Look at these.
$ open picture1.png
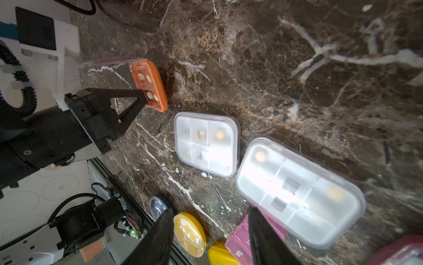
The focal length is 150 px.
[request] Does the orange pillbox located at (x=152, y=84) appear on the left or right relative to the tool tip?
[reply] left
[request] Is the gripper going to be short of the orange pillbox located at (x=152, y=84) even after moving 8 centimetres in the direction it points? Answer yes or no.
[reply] yes
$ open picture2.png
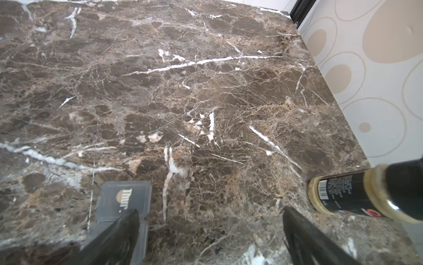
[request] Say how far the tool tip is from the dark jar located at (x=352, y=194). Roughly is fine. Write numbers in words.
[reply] thirteen centimetres
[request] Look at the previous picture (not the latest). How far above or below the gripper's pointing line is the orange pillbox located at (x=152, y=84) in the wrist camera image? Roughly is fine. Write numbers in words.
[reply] five centimetres up
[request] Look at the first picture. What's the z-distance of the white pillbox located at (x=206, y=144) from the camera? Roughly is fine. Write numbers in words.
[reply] eighteen centimetres
